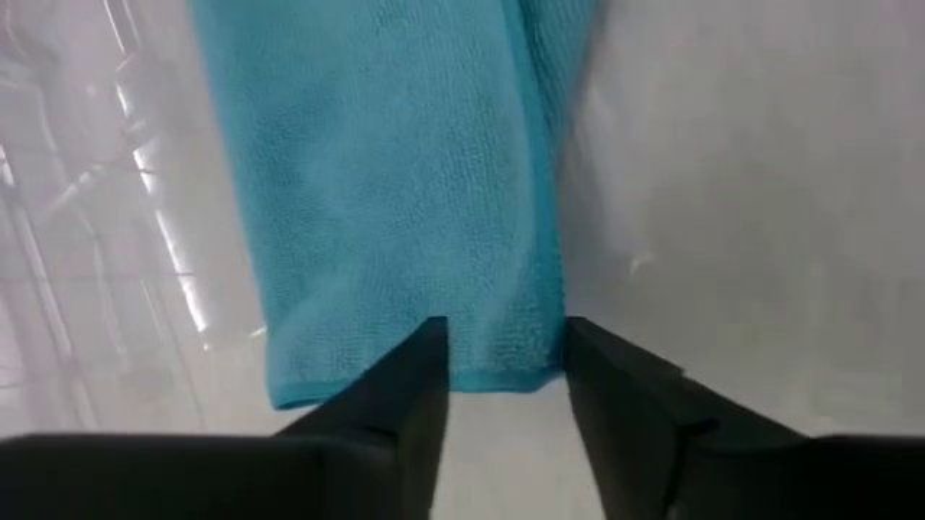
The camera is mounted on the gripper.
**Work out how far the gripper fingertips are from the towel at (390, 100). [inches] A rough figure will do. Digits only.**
3

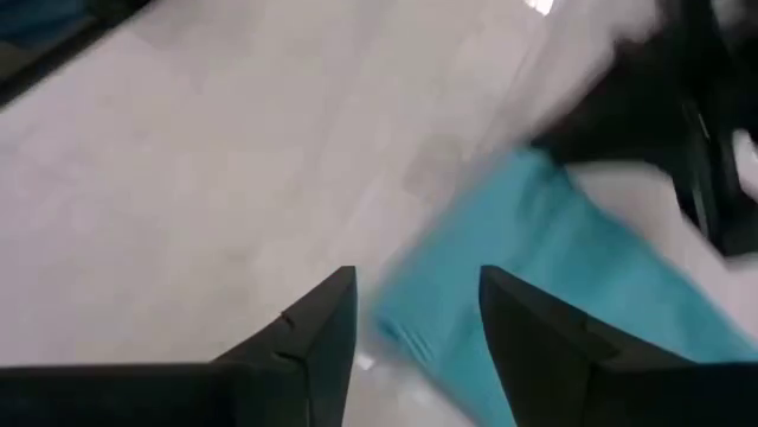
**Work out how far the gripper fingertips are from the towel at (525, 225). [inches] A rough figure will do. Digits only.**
5

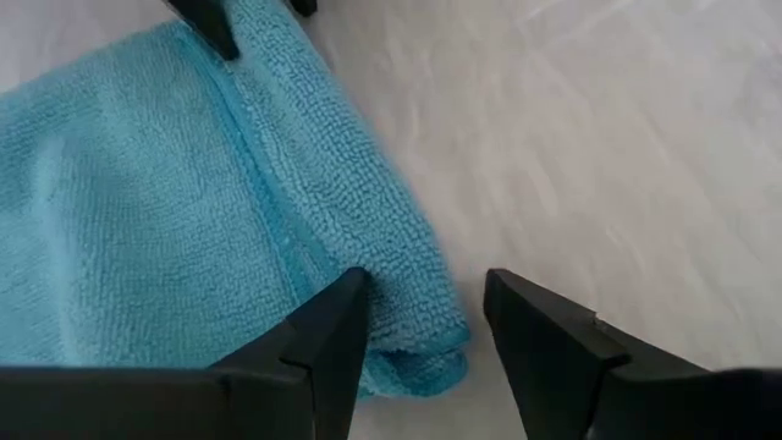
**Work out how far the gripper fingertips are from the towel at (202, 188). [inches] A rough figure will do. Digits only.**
3

